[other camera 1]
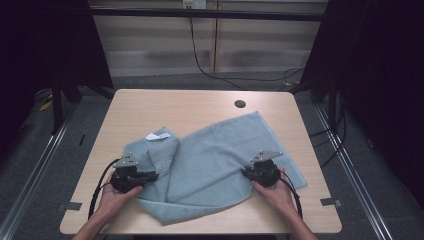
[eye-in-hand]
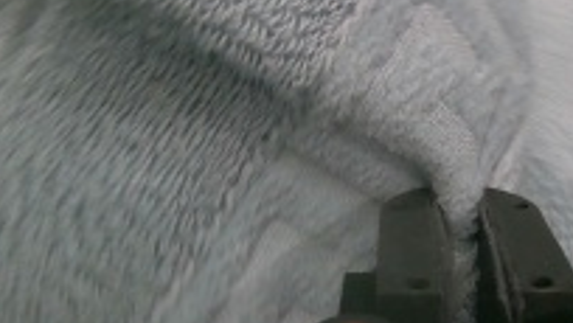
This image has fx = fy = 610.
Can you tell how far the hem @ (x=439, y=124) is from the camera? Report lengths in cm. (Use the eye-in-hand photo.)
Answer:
~12.7 cm.
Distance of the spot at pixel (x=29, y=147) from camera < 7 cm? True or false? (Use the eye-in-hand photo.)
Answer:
False.
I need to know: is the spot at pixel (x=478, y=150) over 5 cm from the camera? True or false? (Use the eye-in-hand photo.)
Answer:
True.
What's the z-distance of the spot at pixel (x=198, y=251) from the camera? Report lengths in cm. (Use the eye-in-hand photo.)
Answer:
~11.3 cm.
